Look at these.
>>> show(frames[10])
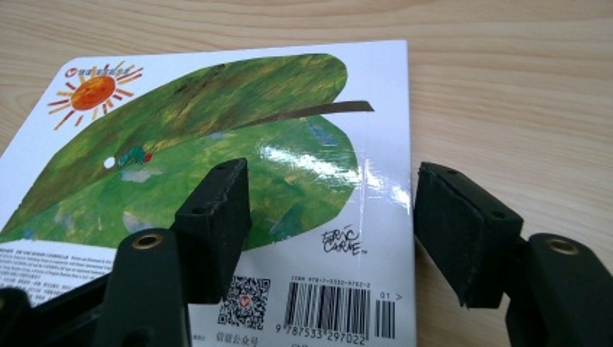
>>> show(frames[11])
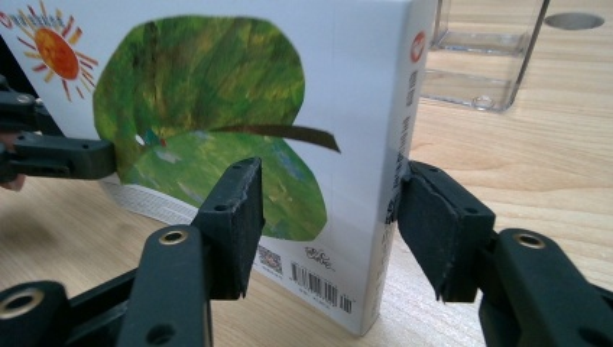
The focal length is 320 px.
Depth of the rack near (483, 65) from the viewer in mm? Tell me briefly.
About 286mm.

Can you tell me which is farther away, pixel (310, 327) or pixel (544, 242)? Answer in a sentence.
That's pixel (310, 327).

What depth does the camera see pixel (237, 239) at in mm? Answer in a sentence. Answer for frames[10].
I'd say 86mm.

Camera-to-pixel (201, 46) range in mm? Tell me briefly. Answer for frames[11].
Roughly 91mm from the viewpoint.

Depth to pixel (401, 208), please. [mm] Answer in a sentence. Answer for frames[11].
The depth is 95mm.

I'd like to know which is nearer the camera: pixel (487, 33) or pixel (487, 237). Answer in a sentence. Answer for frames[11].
Pixel (487, 237) sits closer.

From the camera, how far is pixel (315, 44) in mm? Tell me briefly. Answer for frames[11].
Roughly 71mm.

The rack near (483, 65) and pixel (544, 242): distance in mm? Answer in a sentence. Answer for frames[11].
I'd say 273mm.

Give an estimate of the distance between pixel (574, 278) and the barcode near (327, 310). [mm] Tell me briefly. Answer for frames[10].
About 55mm apart.

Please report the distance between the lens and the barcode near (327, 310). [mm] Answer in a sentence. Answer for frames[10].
That's 85mm.

